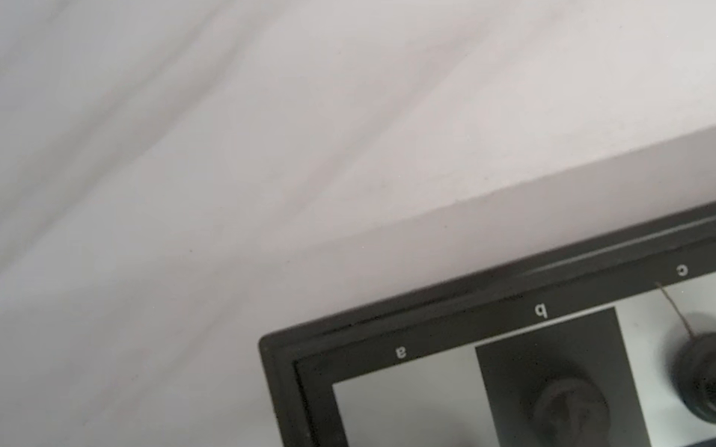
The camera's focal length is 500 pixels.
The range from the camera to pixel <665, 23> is 13.0 centimeters.
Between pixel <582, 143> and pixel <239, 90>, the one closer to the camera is pixel <582, 143>.
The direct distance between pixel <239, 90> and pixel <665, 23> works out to 12.3 centimeters.
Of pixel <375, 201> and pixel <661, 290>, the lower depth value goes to pixel <661, 290>.
